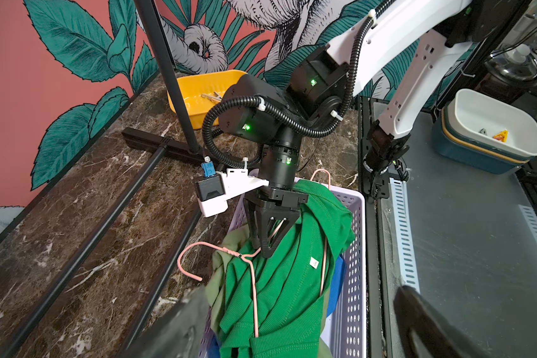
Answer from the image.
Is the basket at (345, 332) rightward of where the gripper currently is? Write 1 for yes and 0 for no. 1
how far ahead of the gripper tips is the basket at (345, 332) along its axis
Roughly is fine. Roughly 16 cm
